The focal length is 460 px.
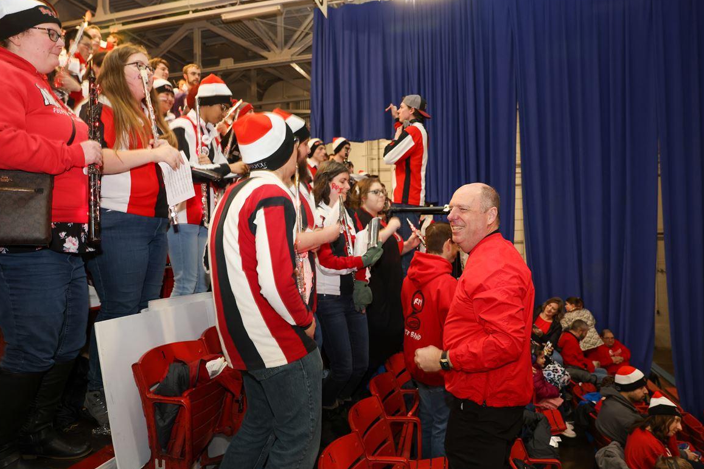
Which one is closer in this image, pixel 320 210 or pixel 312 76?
pixel 320 210

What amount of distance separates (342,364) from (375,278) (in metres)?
0.79

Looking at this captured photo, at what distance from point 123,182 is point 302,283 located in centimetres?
94

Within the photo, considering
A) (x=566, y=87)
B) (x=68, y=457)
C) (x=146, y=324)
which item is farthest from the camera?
(x=566, y=87)

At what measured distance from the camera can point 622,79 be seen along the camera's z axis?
5.00 metres

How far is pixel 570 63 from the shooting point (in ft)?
17.0

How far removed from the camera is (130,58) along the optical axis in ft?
6.93

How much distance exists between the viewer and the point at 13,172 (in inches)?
58.3

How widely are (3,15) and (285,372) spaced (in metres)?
1.58

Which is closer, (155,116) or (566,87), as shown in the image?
(155,116)

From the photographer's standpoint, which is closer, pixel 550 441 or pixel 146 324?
pixel 146 324

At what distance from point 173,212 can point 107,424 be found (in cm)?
103

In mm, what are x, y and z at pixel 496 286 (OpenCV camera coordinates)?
(564, 204, 1786)

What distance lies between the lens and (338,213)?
3091 millimetres

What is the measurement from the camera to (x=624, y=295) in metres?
5.00

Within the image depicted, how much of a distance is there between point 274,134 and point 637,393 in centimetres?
418

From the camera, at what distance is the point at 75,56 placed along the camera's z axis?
3.68 m

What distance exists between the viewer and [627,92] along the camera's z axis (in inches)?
194

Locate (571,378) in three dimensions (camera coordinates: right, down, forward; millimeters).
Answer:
(2253, 1473, 4700)

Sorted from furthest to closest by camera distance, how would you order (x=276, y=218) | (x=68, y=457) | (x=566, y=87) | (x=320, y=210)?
(x=566, y=87) > (x=320, y=210) > (x=68, y=457) > (x=276, y=218)

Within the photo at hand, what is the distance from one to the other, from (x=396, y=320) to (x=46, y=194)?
2607mm

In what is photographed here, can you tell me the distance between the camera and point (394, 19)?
5.61 meters

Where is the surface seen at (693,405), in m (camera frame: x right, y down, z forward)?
(3.55, 1.77, 4.74)
